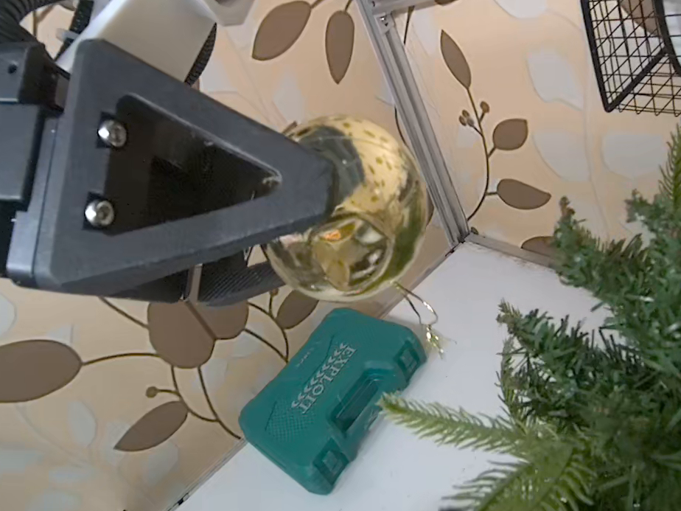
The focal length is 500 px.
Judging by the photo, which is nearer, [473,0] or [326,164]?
[326,164]

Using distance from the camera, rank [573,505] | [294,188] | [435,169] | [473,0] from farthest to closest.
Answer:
[435,169] > [473,0] > [573,505] > [294,188]

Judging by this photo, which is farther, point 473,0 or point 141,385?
point 141,385

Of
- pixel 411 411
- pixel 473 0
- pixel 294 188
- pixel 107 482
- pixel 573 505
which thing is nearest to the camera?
pixel 294 188

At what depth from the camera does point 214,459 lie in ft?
2.795

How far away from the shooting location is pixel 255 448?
728mm

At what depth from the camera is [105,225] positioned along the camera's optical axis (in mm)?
142

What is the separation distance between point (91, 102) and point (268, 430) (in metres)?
0.632

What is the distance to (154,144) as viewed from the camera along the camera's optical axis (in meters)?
0.151

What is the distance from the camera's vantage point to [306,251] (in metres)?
0.149

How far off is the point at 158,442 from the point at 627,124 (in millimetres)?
784

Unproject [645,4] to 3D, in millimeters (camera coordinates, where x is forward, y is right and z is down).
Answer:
(361, 221, -169)

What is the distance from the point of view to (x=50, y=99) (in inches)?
5.86

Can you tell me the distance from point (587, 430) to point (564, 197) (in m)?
0.588

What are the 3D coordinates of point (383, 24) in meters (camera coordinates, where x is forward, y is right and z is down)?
(0.789, 0.068, -0.339)

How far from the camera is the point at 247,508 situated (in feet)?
2.243

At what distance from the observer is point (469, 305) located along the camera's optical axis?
0.787 metres

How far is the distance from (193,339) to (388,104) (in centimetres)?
49.0

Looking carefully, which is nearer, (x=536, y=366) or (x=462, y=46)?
(x=536, y=366)

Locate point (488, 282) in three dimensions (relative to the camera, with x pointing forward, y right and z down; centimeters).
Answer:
(80.7, 24.1, 4.2)

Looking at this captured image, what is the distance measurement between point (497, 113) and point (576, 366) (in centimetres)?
57.6

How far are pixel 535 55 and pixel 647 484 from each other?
21.83 inches

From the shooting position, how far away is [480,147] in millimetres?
804
